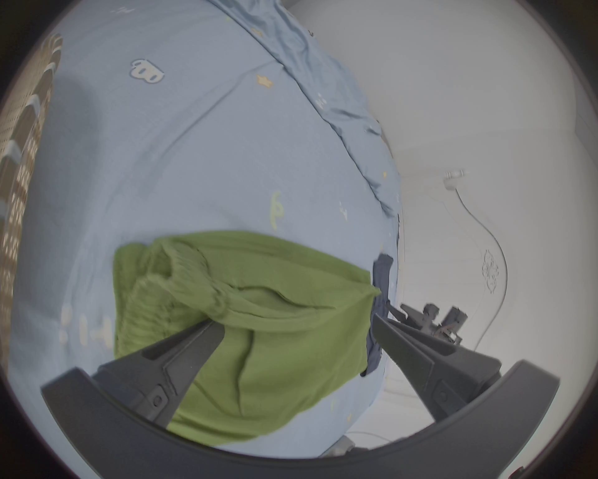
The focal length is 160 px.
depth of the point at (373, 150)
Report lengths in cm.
Maybe 49.3 cm.
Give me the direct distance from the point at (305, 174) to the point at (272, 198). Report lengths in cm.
Close to 9.4 cm.
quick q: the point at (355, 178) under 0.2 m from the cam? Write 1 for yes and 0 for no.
0
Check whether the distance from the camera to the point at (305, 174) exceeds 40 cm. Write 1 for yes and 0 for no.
0
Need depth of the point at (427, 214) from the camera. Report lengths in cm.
I'd say 87.5 cm.
